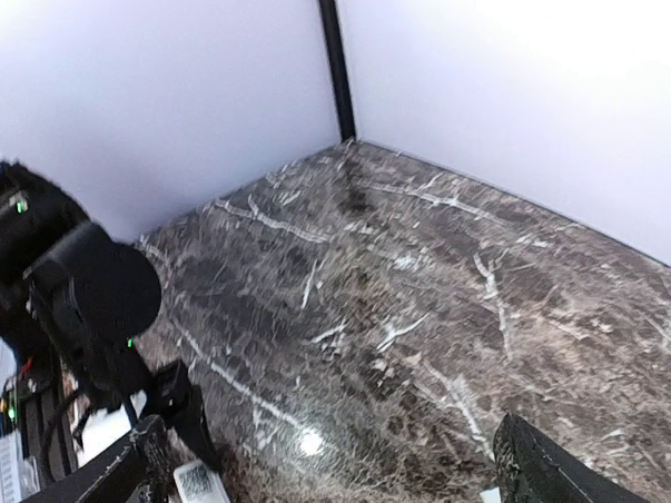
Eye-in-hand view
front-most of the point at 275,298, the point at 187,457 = the point at 187,457
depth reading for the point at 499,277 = 0.44 metres
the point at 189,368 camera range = 0.39 metres
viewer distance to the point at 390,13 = 0.63 metres
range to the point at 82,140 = 0.55 metres
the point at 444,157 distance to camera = 0.71 metres
